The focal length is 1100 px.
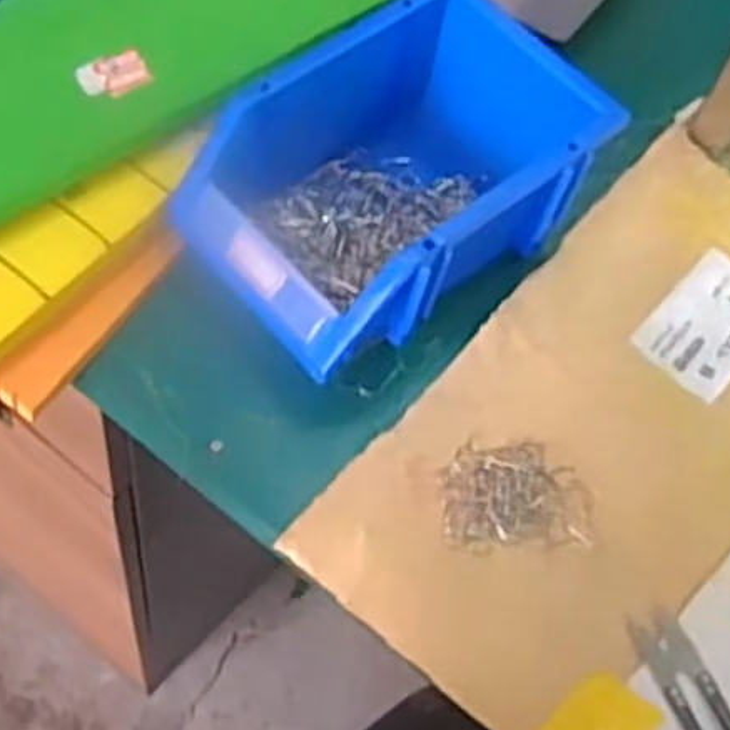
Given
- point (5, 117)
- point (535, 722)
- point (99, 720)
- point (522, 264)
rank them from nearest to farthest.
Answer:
point (535, 722)
point (5, 117)
point (522, 264)
point (99, 720)

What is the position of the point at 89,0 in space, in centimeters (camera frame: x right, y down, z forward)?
(-14.1, -18.4, 57.6)

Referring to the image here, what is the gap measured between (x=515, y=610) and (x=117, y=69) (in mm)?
320

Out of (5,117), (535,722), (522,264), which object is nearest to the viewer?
(535,722)

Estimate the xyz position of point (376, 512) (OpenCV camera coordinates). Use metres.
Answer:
(0.005, 0.067, 0.507)

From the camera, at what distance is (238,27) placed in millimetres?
573

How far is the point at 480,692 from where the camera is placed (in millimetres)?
475

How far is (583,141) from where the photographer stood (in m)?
0.544

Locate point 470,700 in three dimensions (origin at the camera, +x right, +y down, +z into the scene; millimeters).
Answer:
(45, 144, 473)

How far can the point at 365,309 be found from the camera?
0.503 meters

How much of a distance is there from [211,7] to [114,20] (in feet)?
0.161

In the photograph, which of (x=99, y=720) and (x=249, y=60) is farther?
(x=99, y=720)

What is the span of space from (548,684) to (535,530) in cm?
7.1

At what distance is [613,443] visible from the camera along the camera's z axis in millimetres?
547

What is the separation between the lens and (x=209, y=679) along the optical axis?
118.6 cm

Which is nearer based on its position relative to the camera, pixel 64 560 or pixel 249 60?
pixel 249 60

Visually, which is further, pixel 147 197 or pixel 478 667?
pixel 147 197

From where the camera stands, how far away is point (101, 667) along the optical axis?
1179 mm

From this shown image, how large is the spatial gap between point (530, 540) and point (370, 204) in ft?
0.631

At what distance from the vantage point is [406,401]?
54.0cm

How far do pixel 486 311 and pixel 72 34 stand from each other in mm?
247

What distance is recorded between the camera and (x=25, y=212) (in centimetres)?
52.6

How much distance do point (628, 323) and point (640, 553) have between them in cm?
12.4
